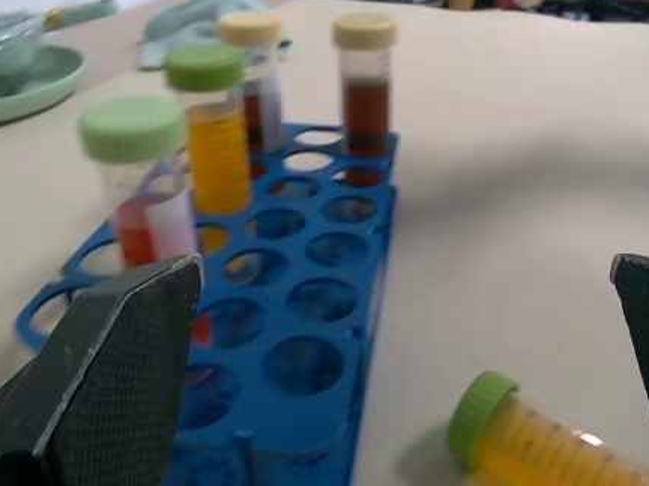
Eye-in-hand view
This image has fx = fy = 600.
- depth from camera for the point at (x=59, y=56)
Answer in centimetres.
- 57.8 centimetres from the camera.
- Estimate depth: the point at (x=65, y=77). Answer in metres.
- Somewhere near 0.577 metres.
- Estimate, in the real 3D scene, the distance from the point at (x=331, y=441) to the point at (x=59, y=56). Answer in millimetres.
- Around 536 millimetres, point to point.
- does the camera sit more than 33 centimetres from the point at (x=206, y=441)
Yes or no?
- no
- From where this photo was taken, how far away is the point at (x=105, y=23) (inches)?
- The camera is 31.2 inches from the point at (x=105, y=23).
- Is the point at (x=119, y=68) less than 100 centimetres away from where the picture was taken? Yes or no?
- yes
